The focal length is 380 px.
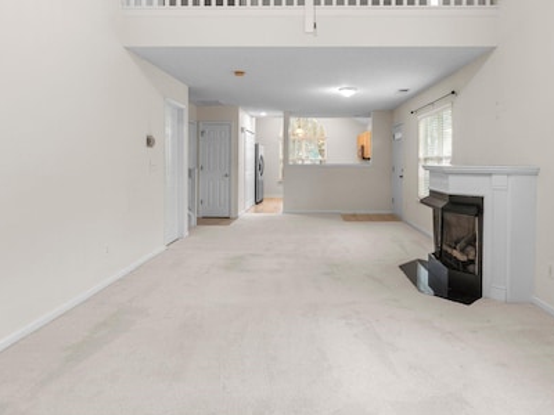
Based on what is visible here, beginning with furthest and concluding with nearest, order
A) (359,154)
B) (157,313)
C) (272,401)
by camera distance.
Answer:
(359,154) → (157,313) → (272,401)

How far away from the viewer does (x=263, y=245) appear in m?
5.28

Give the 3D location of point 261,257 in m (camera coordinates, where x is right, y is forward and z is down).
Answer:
(-0.17, 4.58, 0.58)

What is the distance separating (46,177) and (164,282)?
1.40m

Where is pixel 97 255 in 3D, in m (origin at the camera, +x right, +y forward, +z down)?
(-1.52, 3.47, 0.39)

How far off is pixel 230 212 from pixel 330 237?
2.90 m

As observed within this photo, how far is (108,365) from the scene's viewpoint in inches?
87.3

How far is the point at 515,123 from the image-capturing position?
122 inches

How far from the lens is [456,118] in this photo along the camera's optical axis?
4.47 meters

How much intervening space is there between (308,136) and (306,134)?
0.07 meters

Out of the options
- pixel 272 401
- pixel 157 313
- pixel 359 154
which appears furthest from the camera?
pixel 359 154

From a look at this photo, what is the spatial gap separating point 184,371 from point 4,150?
1.67 metres

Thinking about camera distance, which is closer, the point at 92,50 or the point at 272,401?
the point at 272,401

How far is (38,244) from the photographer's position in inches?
107

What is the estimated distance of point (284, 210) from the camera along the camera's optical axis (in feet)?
28.6

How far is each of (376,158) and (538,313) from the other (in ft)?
19.5

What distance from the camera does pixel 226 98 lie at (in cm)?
681

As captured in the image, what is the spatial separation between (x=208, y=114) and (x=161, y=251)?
400 cm

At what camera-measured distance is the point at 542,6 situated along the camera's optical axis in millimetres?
2609

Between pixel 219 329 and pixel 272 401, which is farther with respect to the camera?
pixel 219 329

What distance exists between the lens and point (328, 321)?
8.88 ft

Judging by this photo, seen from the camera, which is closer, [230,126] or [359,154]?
[230,126]

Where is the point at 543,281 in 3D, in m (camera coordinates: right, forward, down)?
(2.04, 2.81, 0.56)
